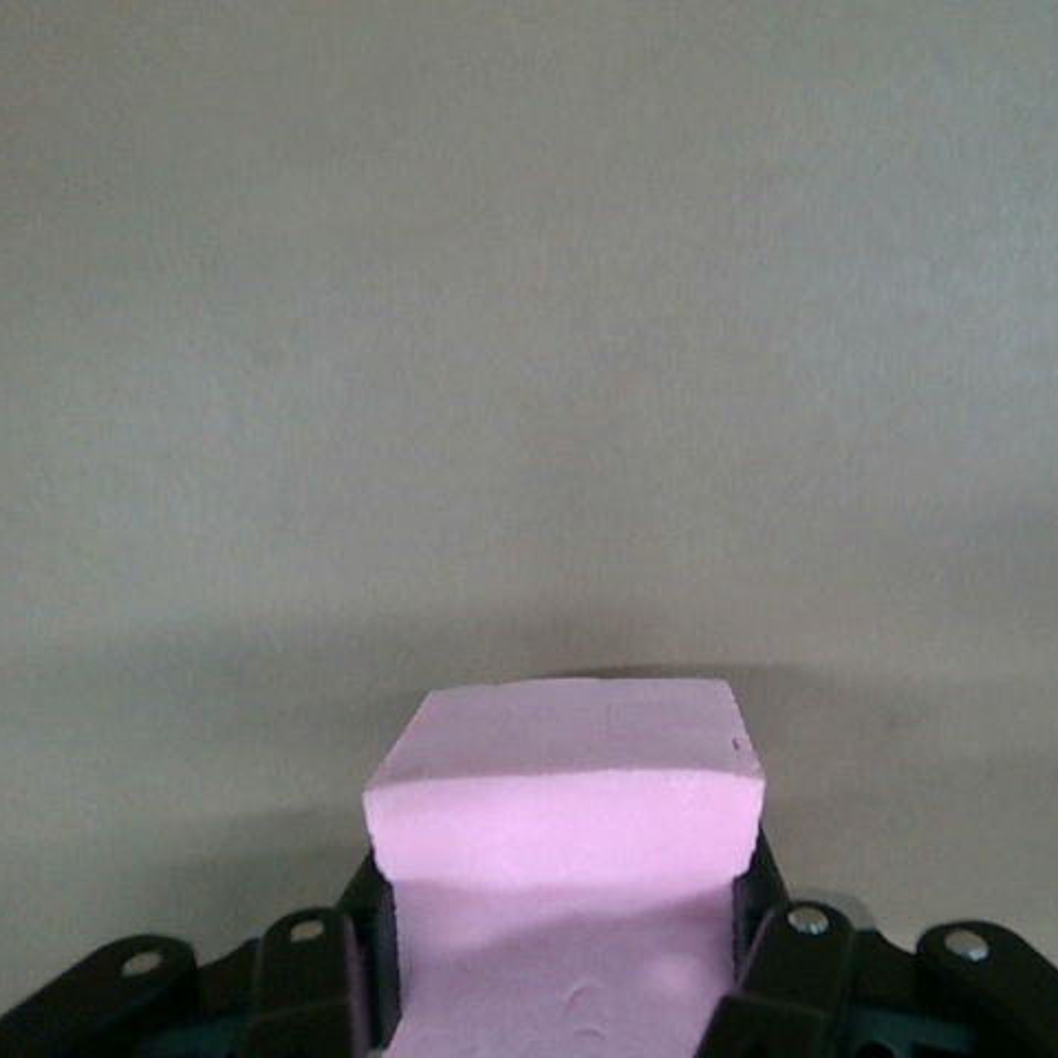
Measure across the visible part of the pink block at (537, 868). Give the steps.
Real size ≈ 5.5 cm
Edge pixels: (382, 868), (743, 868)
Apparent size = 743 - 382 = 361 px
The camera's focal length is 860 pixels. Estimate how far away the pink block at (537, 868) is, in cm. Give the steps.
Depth = focal length * real size / apparent size = 860 * 5.5 / 361 = 13.1 cm
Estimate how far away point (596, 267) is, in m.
0.202
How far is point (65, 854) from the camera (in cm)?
22.1
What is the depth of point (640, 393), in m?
0.203
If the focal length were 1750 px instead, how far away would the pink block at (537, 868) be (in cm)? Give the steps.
Depth = focal length * real size / apparent size = 1750 * 5.5 / 361 = 26.7 cm
